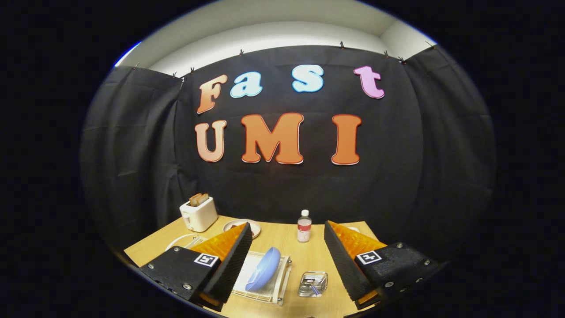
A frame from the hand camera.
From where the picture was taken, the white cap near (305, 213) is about 533 mm away.
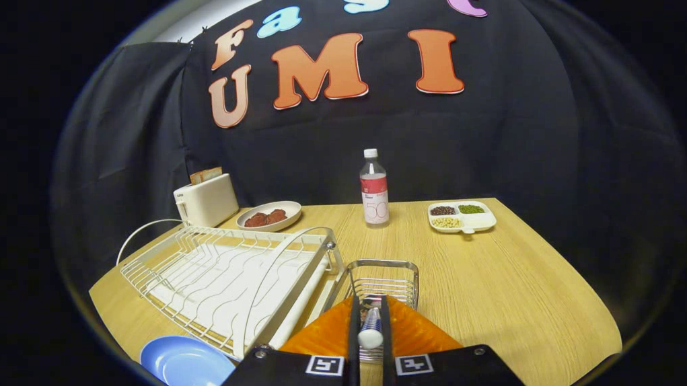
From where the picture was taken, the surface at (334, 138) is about 691 mm away.
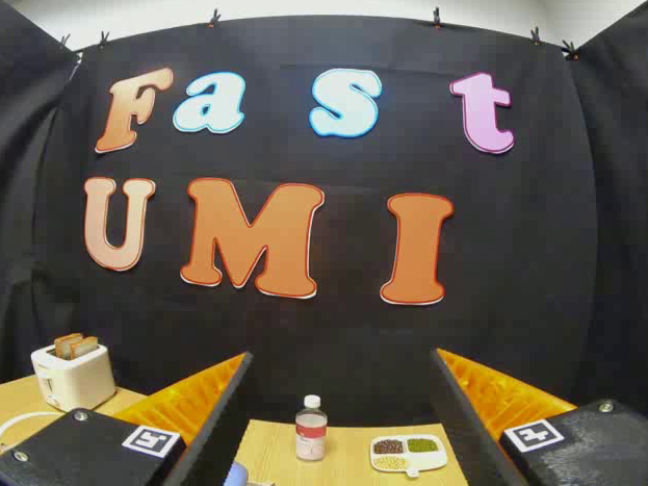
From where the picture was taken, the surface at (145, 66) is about 871 mm away.
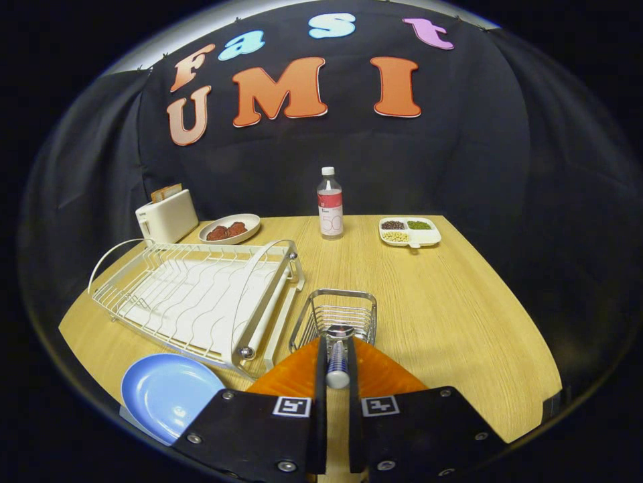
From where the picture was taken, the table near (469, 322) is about 247 mm away.
